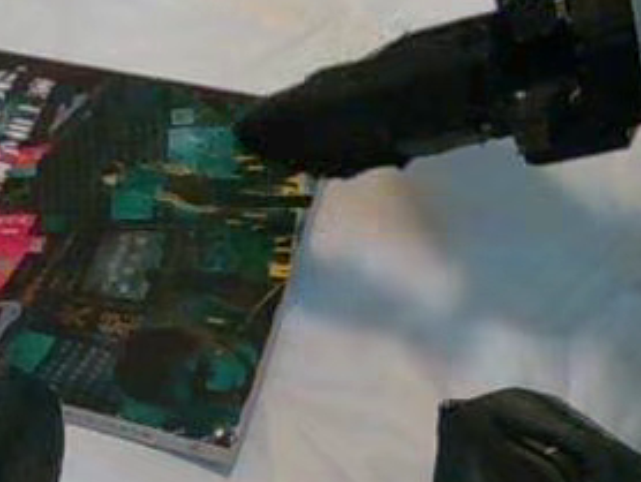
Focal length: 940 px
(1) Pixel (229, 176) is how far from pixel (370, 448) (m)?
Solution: about 0.112 m
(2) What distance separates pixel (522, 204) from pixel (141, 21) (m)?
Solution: about 0.183 m
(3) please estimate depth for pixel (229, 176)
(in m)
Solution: about 0.351 m
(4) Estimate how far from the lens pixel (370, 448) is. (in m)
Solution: about 0.312 m
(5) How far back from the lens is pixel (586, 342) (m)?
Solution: about 0.367 m
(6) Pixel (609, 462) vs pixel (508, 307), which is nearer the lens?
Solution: pixel (609, 462)
